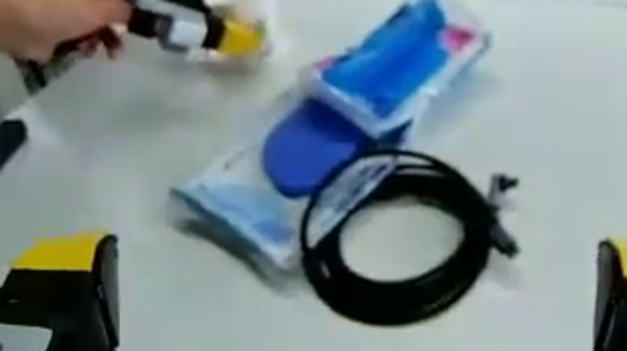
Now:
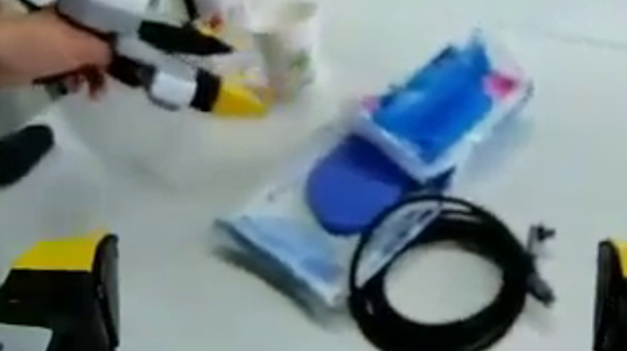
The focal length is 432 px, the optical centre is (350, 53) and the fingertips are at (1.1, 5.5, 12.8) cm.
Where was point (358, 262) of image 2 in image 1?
[308, 221]
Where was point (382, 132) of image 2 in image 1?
[332, 90]
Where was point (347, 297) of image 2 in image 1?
[301, 258]
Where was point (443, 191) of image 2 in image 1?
[398, 145]
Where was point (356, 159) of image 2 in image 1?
[313, 121]
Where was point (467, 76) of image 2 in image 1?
[422, 31]
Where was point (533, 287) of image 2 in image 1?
[496, 240]
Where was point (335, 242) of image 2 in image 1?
[289, 204]
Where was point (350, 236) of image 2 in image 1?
[302, 197]
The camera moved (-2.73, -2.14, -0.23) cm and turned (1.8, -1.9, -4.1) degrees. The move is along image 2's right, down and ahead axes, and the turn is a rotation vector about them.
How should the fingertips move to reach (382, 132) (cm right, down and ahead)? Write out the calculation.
In image 1: (332, 90)
Lens distortion: small
With the camera's turn undone = (332, 90) rotated by (-1.8, 1.9, 4.1) degrees = (343, 103)
Parallax in x = 343 - 382 = -39 px
Pixels from centre = 343 - 350 = -7 px
Depth = (focal length * move right - pixels from centre * move ahead) / parallax = (432 * (-2.73) - (-7) * (-0.23)) / (-39) = (-1179.36 - 1.61) / (-39) = -1180.97 / (-39) = 30.3 cm
Right of the camera: about 2.3 cm
Down from the camera: about 5.7 cm
Offset = (right, down, depth) - fingertips = (2.3, 5.7, 30.3) - (1.1, 5.5, 12.8) = (1.2, 0.2, 17.5) cm
Would closing now pinch that exact spot? no
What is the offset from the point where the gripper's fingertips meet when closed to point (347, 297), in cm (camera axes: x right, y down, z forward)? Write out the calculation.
In image 1: (301, 258)
Lens distortion: too large to triangulate
Depth: about 22.0 cm
Right of the camera: about -0.1 cm
Down from the camera: about 14.0 cm
Offset = (right, down, depth) - fingertips = (-0.1, 14.0, 22.0) - (1.1, 5.5, 12.8) = (-1.2, 8.5, 9.2) cm
Would closing now pinch that exact spot? no
